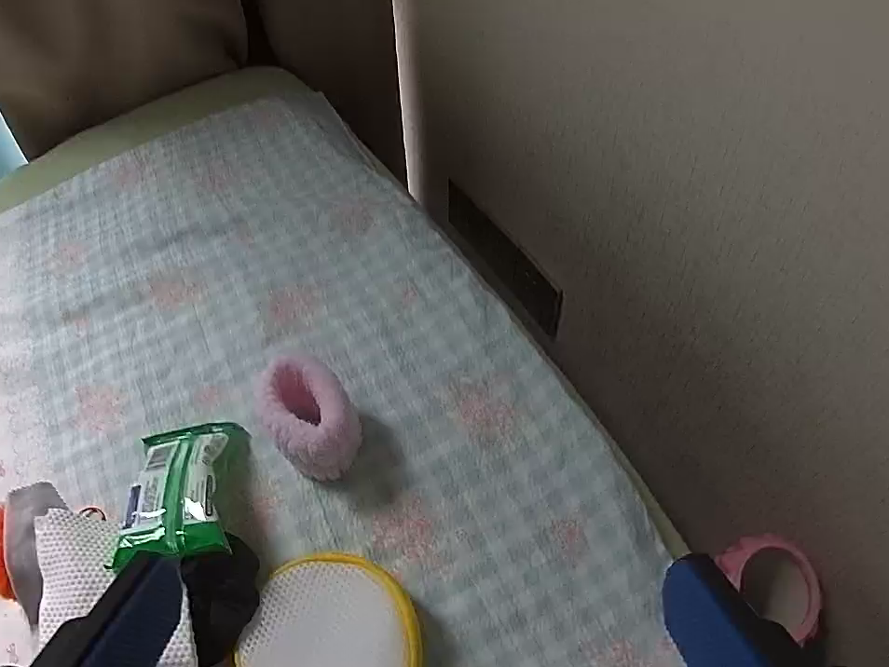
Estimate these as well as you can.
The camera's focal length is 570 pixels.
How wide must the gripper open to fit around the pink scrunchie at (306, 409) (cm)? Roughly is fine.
5 centimeters

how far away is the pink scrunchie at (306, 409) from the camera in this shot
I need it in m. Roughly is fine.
0.35 meters

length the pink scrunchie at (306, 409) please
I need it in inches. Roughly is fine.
3 inches

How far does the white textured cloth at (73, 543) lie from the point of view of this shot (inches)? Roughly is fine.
12 inches

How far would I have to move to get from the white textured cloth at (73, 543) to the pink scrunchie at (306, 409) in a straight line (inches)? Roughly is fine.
7 inches

